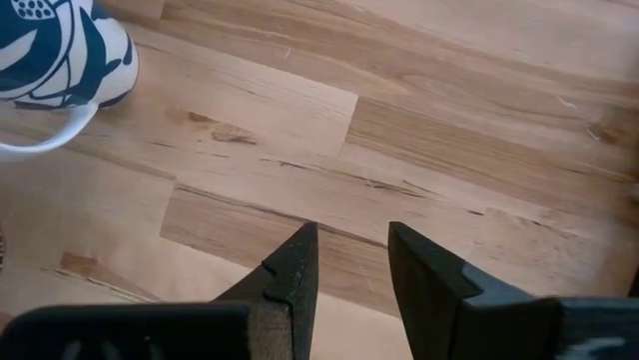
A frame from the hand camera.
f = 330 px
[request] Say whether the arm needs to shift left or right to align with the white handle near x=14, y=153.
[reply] Easy: left.
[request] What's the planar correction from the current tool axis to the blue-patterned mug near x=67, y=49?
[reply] Go 13.5 cm left and 6.1 cm up.
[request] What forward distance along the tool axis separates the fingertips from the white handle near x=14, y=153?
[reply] Roughly 4.5 cm.
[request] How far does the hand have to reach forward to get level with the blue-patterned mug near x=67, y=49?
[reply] Still 7.1 cm.
